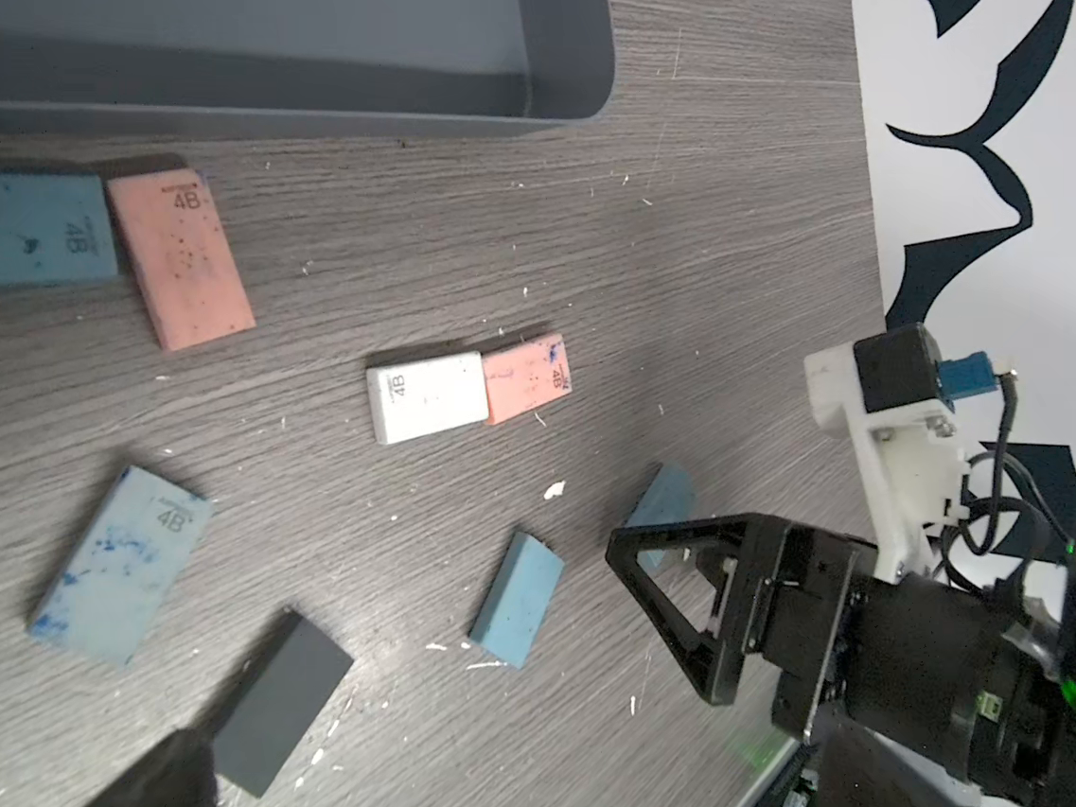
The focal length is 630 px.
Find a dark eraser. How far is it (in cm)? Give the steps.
Pixel: (283, 697)
Edges: (245, 686), (310, 726)
Size in pixels = sqrt((310 - 245)^2 + (726 - 686)^2) = 76 px
Actual size: about 2.4 cm
Distance = focal length * actual size / size in pixels = 630 * 2.4 / 76 = 19.9 cm
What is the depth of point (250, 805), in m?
0.196
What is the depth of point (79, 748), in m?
0.168
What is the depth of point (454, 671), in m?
0.246
